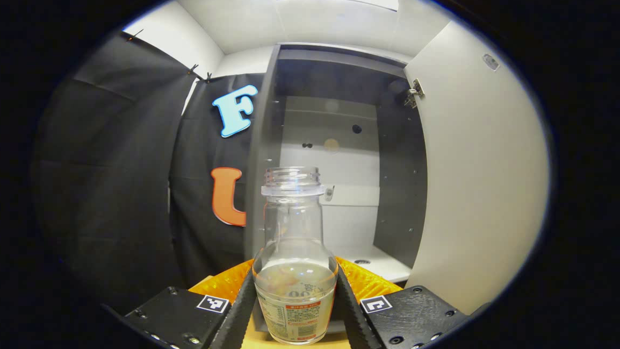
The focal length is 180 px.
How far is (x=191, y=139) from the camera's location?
0.747 meters

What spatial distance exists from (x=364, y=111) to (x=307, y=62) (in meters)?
0.351

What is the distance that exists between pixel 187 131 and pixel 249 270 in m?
0.975

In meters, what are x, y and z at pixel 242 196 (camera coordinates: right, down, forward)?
(-0.297, 0.106, 0.710)

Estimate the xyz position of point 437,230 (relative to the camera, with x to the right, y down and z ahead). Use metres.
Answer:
(0.246, 0.117, 0.245)

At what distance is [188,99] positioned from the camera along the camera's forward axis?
0.762 metres

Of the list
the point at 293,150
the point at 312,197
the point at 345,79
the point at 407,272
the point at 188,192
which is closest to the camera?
the point at 312,197

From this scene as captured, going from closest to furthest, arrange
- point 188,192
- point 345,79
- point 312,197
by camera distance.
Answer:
point 312,197 < point 345,79 < point 188,192

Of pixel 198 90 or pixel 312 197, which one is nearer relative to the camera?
pixel 312 197

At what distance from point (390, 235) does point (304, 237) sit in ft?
1.465

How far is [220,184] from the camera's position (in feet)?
2.344

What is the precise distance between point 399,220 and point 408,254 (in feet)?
0.367

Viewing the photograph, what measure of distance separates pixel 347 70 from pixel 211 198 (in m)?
0.780

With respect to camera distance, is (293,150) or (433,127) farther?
(293,150)

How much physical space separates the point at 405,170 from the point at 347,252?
1.047 ft

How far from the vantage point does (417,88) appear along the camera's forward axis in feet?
1.021

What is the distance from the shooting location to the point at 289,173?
0.097 m

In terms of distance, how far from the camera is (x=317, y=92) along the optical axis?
54.4 cm

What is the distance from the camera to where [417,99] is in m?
0.325

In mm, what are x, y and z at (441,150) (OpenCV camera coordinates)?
(262, -58, 265)

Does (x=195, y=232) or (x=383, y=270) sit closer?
(x=383, y=270)

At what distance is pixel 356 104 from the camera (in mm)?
612

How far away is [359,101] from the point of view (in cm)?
58.5
